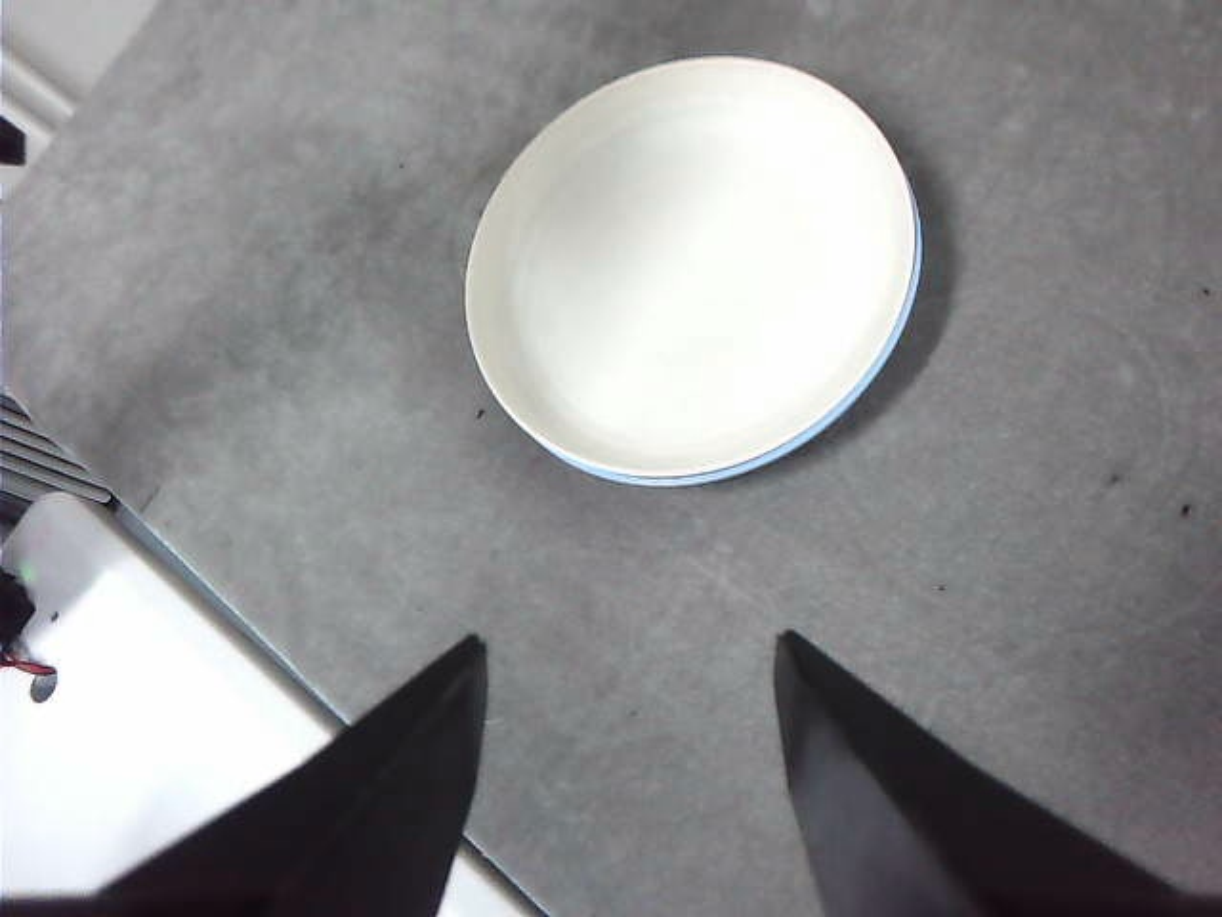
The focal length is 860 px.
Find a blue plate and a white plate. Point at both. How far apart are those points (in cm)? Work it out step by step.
Blue plate: pixel (898, 325), depth ~ 34.2 cm
White plate: pixel (692, 258), depth ~ 40.9 cm
Gap in the image plane ~ 8.7 cm
Depth gap = 40.9 - 34.2 = 6.7 cm
Distance = sqrt(gap in the image plane**2 + depth gap**2) = sqrt(8.7**2 + 6.7**2) = 11.0 cm
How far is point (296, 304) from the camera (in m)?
0.503
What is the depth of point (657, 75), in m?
0.419
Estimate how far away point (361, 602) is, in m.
0.415
